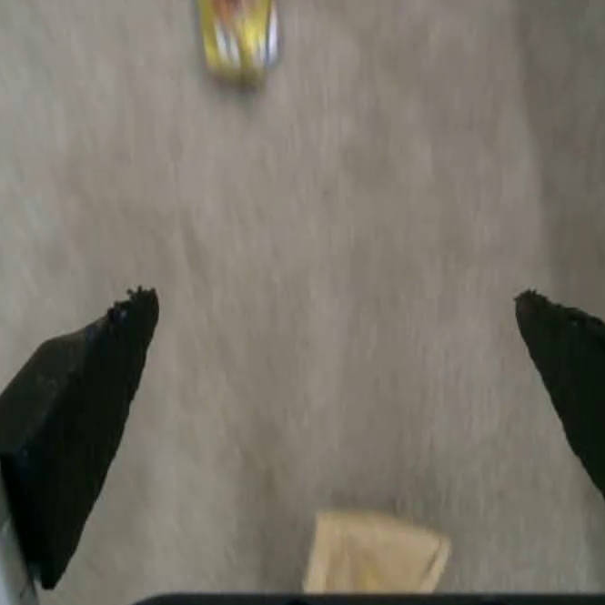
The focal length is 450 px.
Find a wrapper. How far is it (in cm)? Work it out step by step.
Location: (236, 23)
Opposite edges: (198, 32), (278, 32)
Apparent size = 278 − 198 = 80 px
Real size ≈ 7.2 cm
Depth = focal length × real size / apparent size = 450 × 7.2 / 80 = 40.5 cm
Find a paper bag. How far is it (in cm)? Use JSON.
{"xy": [376, 551], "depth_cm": 23.6}
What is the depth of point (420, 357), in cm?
33.0
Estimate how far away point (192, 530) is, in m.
0.29
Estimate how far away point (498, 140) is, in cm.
38.9
